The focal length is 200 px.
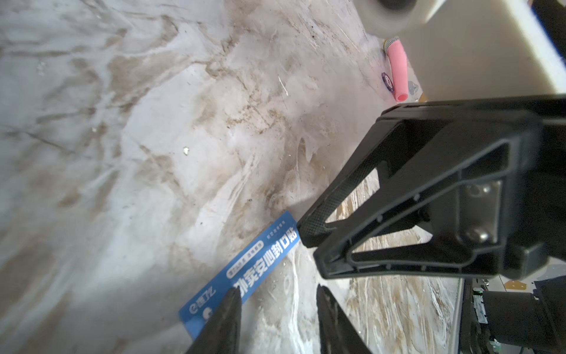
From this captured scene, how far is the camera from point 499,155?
6.9cm

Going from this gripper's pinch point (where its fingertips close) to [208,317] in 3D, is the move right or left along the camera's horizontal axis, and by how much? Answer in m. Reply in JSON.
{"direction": "left", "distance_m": 0.032}

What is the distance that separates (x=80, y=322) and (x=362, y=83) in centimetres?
36.0

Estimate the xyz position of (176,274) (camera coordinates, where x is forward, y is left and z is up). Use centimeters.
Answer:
(8.6, 4.5, -3.7)

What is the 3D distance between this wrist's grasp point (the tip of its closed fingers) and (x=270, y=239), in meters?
0.03

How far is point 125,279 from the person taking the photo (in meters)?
0.08

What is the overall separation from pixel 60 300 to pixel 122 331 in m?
0.02

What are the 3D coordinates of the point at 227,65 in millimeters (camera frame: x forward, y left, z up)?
(142, 37, 80)

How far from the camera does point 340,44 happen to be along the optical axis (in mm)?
296

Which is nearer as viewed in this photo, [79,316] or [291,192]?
[79,316]

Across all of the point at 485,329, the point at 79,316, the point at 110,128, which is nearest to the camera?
the point at 79,316

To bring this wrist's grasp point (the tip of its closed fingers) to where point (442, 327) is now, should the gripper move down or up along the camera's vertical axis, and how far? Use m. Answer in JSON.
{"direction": "down", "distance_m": 0.104}

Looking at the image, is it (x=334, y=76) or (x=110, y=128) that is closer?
(x=110, y=128)

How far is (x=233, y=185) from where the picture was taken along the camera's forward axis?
0.380 ft

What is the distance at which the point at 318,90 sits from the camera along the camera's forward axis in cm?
21.3

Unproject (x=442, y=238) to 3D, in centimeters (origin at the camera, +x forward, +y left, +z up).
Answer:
(9.4, -7.8, -2.4)

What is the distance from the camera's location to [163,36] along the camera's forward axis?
117mm

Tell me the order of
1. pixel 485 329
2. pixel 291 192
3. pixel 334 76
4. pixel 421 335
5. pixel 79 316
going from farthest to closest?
pixel 485 329 > pixel 334 76 > pixel 421 335 > pixel 291 192 > pixel 79 316

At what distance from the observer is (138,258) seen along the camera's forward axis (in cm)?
8.0

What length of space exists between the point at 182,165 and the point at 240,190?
3.4 centimetres

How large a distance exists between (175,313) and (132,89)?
0.10 metres

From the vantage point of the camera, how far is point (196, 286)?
0.09 m

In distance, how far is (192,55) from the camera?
0.13 m

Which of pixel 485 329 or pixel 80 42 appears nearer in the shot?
pixel 80 42

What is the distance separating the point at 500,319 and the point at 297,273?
34.4cm

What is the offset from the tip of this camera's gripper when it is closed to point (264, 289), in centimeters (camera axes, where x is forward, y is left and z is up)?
(1.3, 0.8, -0.3)

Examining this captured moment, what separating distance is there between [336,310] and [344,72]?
27.9 centimetres
